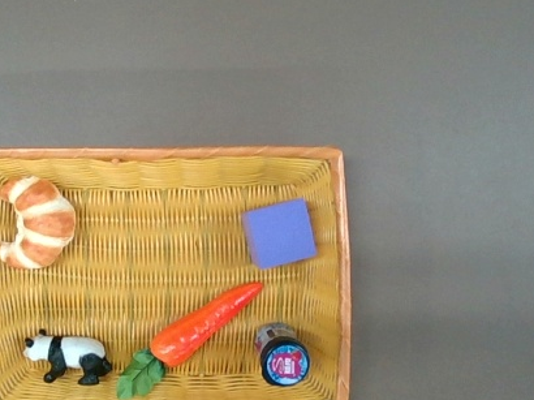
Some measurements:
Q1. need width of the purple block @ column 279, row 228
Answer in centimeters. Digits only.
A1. 7

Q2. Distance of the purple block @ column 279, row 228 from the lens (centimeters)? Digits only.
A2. 51

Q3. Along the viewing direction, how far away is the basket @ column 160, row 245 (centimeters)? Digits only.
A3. 58

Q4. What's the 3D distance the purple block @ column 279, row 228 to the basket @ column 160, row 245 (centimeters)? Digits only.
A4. 14

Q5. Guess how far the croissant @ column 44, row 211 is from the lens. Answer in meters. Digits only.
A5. 0.52

